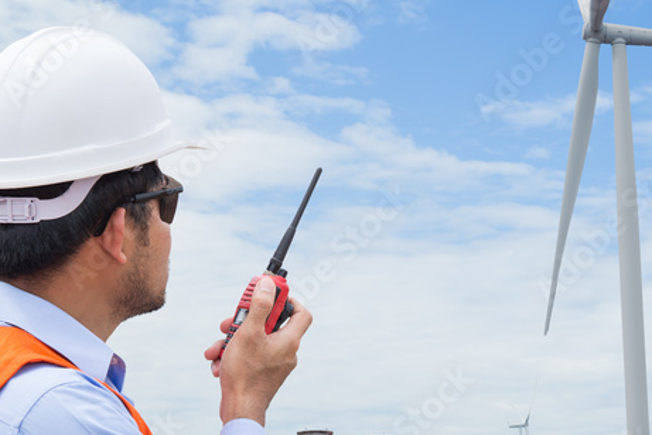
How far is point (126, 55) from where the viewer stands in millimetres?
2966

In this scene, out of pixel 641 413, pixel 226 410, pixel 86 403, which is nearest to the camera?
pixel 86 403

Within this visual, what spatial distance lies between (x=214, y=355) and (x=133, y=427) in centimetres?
67

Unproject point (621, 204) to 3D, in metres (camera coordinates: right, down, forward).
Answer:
(14.07, -0.66, 40.78)

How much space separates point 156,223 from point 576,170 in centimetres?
3599

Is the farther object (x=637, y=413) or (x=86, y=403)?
(x=637, y=413)

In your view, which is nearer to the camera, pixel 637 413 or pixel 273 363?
pixel 273 363

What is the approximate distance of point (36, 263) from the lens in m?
2.65

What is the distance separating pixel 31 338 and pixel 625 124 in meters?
42.1

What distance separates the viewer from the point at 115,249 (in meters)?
2.67

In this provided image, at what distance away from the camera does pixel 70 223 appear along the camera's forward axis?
267cm

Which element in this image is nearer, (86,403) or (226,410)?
(86,403)

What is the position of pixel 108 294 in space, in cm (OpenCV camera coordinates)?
(-63, 23, 273)

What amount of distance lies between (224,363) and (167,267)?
14.3 inches

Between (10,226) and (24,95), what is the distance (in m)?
0.39

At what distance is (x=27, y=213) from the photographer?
267 cm

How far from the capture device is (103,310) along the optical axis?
274cm

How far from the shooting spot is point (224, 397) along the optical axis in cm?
266

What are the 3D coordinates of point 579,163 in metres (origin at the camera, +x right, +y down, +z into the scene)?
(10.83, -2.34, 36.96)

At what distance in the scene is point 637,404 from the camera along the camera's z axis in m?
37.5

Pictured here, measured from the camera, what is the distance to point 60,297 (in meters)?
2.69

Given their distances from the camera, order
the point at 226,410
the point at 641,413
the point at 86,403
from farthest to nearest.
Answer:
the point at 641,413
the point at 226,410
the point at 86,403

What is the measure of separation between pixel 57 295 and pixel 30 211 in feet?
0.83
